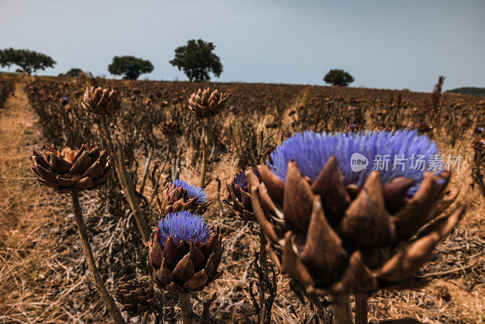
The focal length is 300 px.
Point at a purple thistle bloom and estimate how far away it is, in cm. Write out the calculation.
Pixel: (362, 145)
Opposite edges: (270, 153), (440, 156)
Size in the image = √((440 - 270)² + (156 - 153)²) = 170 px
Actual size ≈ 10.9 cm
Depth = focal length × actual size / size in the image = 300 × 10.9 / 170 = 19.2 cm
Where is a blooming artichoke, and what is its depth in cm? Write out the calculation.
Pixel: (351, 210)
Opposite edges: (253, 209), (462, 210)
Size in the image = √((462 - 253)² + (210 - 209)²) = 209 px
Actual size ≈ 12.5 cm
Depth = focal length × actual size / size in the image = 300 × 12.5 / 209 = 17.9 cm
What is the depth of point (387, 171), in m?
0.191
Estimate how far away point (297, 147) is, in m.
0.198
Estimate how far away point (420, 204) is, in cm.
17.5
